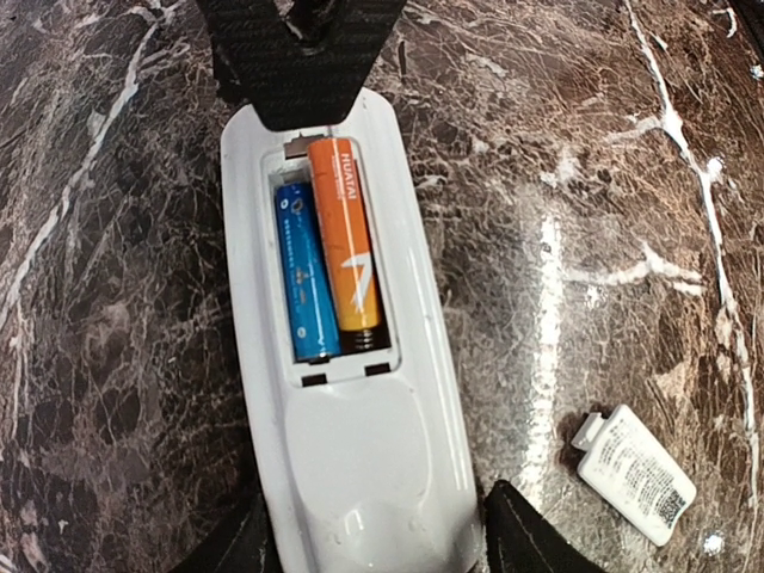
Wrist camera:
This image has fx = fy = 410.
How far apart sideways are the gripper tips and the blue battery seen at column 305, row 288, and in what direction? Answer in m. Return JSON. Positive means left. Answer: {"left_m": 0.017}
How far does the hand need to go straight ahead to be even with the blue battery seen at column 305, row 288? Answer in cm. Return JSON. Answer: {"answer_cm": 1.8}
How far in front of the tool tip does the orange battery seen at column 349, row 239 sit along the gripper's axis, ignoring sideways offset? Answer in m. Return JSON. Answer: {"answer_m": 0.021}
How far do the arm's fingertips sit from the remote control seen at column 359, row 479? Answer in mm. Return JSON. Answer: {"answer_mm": 19}
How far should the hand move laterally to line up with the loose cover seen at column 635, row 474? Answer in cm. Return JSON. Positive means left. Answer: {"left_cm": -7.5}
